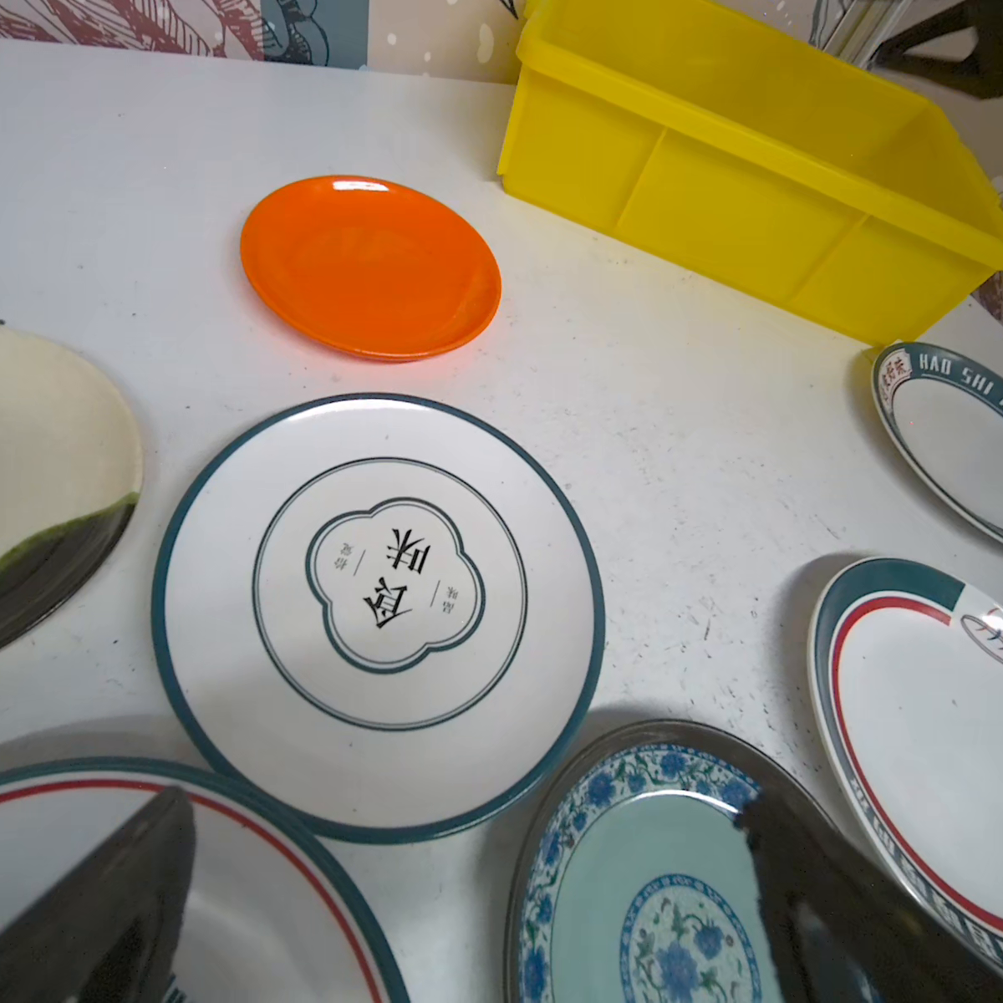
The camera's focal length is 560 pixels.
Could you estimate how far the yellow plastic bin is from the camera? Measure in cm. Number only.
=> 37.0
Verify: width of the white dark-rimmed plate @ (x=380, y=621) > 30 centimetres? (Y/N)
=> N
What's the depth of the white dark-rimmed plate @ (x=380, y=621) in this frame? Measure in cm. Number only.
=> 23.5
